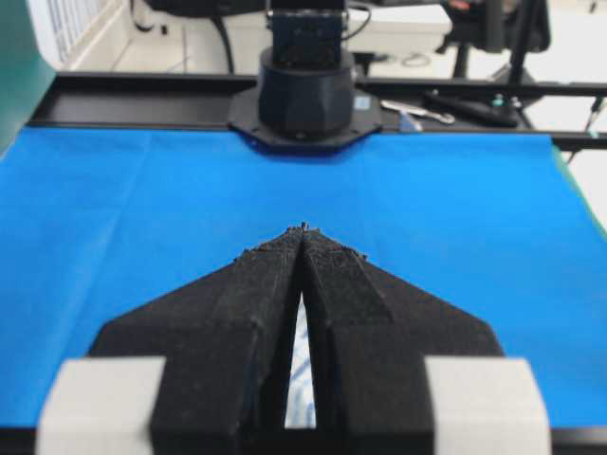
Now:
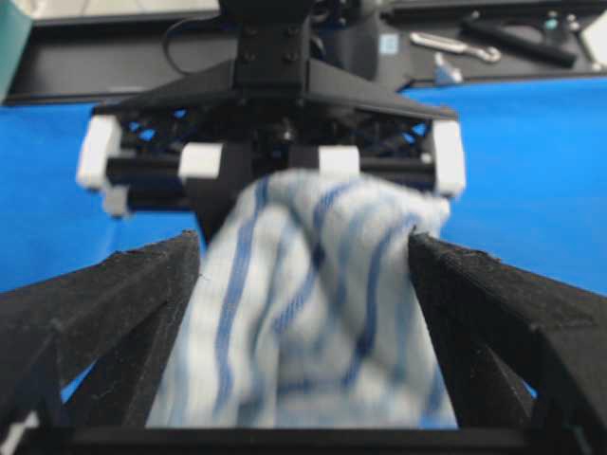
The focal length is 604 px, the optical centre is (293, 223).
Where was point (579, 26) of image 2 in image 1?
[520, 104]
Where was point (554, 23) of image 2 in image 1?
[500, 101]
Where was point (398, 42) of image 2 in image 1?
[370, 102]
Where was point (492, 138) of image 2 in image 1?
[446, 171]
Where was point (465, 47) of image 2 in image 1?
[425, 112]
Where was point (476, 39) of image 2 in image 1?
[436, 108]
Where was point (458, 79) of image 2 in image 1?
[419, 128]
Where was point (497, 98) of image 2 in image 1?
[451, 144]
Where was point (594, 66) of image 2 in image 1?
[532, 130]
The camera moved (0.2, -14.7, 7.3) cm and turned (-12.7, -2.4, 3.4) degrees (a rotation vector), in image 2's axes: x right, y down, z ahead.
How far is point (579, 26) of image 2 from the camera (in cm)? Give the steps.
Same point in image 1: (520, 104)
Lens distortion: small
Without the rotation = (520, 104) rotated by (12.7, 2.4, -3.4) degrees = (556, -63)
Disparity in y = -63 - 26 = -89 px
Pixels from centre = -63 - 223 = -286 px
Depth = (focal length · move down - pixels from centre · move ahead) / disparity = (604 · (-14.7) - (-286) · 7.3) / (-89) = (-8878.8 - (-2087.8)) / (-89) = -6791 / (-89) = 76.3 cm
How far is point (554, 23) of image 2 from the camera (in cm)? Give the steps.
Same point in image 1: (500, 101)
Lens distortion: small
Without the rotation = (500, 101) rotated by (12.7, 2.4, -3.4) degrees = (533, -65)
Disparity in y = -65 - 23 = -88 px
Pixels from centre = -65 - 223 = -288 px
Depth = (focal length · move down - pixels from centre · move ahead) / disparity = (604 · (-14.7) - (-288) · 7.3) / (-88) = (-8878.8 - (-2102.4)) / (-88) = -6776.4 / (-88) = 77.0 cm
